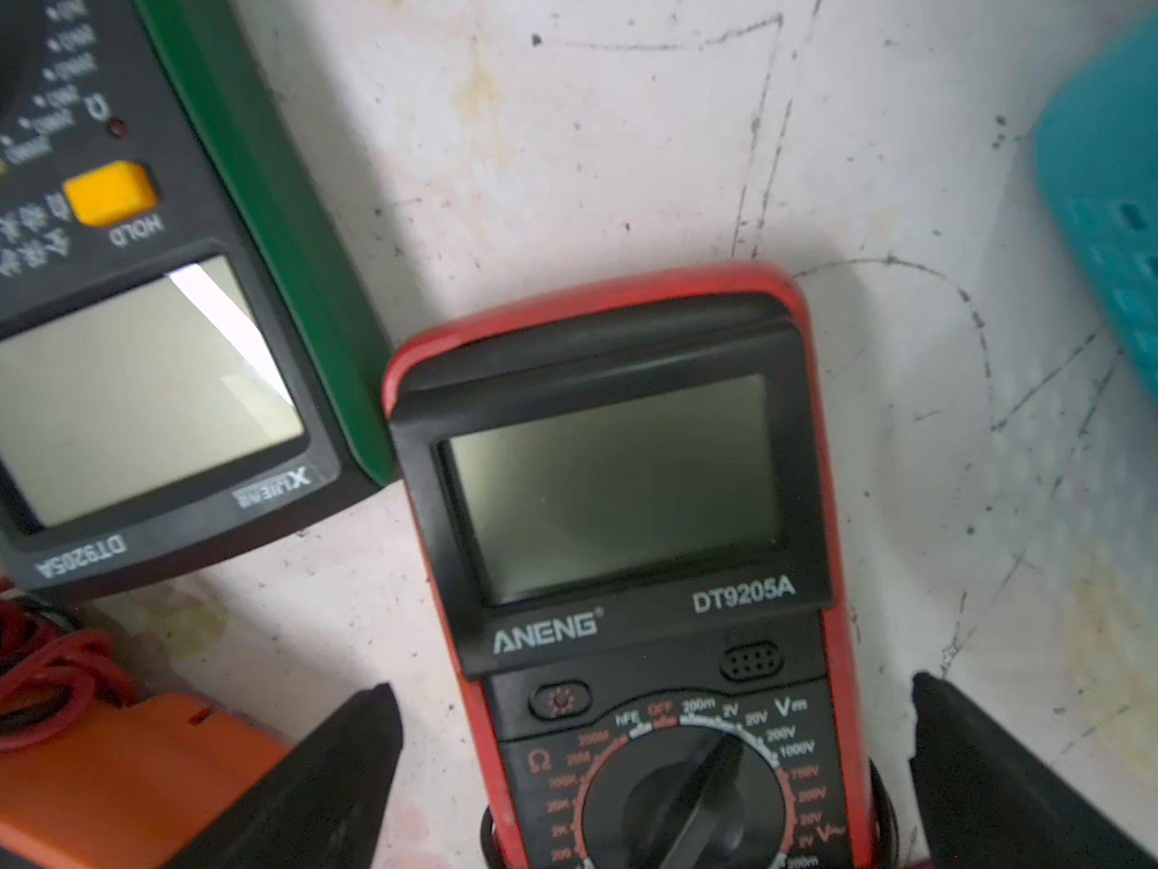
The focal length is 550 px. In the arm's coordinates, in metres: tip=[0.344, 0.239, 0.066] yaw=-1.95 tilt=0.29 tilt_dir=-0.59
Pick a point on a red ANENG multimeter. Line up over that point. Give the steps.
Red ANENG multimeter: at (632, 508)
Spot straight below the gripper: (644, 659)
Error right in the picture ≈ -0.002 m
Error up in the picture ≈ 0.029 m
Picture right, in the arm's axes = (cos(yaw), sin(yaw)) = (cos(-1.95), sin(-1.95)) = (-0.370, -0.929)
Picture up, in the arm's axes = (-sin(yaw), cos(yaw)) = (0.929, -0.370)
Move = error right * picture right + error up * picture up = -0.002 * (-0.370, -0.929) + 0.029 * (0.929, -0.370) = (0.028, -0.009) m
Goal = tip + move = (0.344, 0.239) + (0.028, -0.009) = (0.372, 0.230) m
Distance to move = sqrt(0.028^2 + (-0.009)^2) = 0.029 m
Lined up before the move (within 0.02 m)? 0.029 >= 0.02, so no
